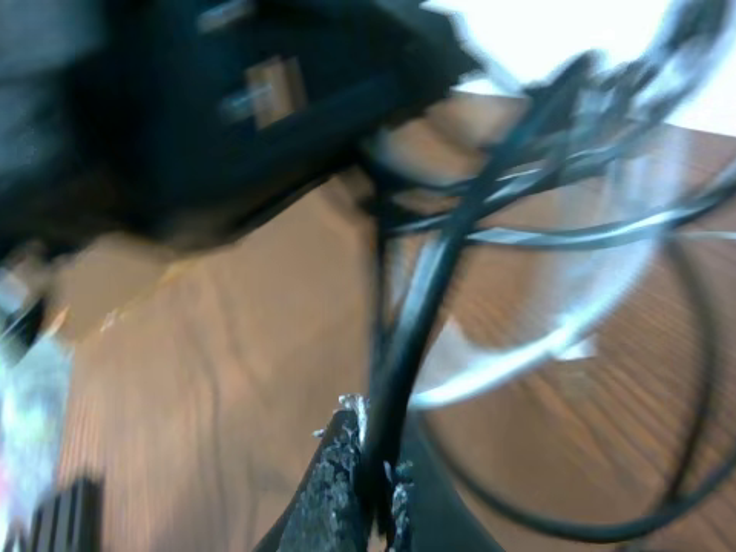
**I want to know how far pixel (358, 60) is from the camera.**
Roughly 118 millimeters

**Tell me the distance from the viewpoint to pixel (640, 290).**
Roughly 409 millimeters

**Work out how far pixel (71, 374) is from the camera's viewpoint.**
Roughly 741 millimeters

